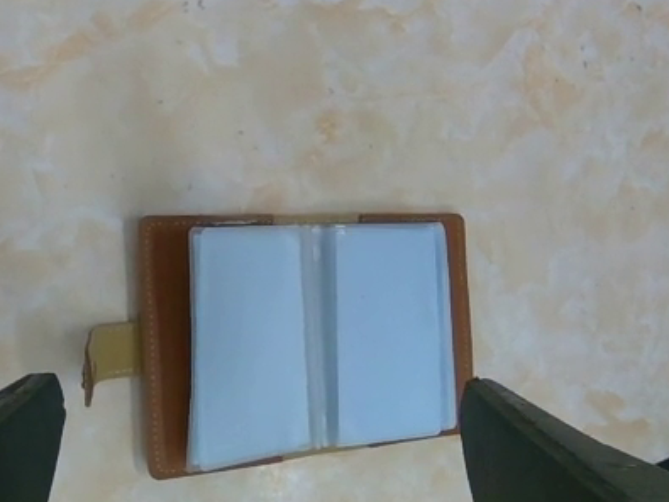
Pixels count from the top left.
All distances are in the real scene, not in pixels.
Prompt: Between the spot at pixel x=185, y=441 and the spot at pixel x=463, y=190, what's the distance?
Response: 18 centimetres

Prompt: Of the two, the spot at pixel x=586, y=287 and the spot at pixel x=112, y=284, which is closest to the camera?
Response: the spot at pixel x=112, y=284

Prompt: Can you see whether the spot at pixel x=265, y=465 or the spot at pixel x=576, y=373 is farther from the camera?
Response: the spot at pixel x=576, y=373

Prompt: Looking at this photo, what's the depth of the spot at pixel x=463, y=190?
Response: 36 centimetres

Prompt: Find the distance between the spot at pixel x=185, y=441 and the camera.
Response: 28 centimetres

